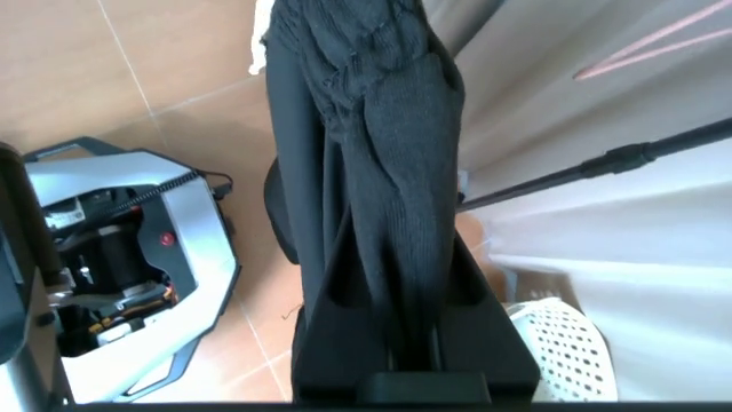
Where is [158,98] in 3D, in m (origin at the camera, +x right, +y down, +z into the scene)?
(-0.628, -0.326, 1.116)

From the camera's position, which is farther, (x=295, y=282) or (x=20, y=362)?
(x=295, y=282)

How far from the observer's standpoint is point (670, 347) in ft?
2.493

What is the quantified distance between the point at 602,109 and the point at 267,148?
91.4 cm

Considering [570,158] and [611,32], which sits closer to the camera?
[611,32]

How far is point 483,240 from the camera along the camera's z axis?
1317 millimetres

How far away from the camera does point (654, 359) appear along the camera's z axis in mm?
826

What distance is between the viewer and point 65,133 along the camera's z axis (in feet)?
3.392

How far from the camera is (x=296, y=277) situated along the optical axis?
3.817 feet

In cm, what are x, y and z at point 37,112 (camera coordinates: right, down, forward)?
(-92.1, -26.2, 102.1)

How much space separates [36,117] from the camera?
1.019 metres

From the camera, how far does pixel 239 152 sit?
1162 mm

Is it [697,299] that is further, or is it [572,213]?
[572,213]

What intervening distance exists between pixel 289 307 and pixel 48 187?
0.680 meters

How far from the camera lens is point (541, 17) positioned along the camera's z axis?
69.5cm

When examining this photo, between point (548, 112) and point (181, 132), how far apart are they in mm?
1014

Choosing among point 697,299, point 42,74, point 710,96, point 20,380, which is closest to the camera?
point 20,380

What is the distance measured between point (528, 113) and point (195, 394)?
116.0 centimetres

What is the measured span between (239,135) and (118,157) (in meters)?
0.384

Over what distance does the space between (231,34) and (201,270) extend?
806 millimetres

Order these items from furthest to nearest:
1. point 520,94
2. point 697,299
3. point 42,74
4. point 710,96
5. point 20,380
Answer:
1. point 42,74
2. point 520,94
3. point 697,299
4. point 710,96
5. point 20,380

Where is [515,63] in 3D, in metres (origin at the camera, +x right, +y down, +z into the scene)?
(0.345, -0.323, 0.831)

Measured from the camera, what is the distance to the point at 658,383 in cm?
84.7
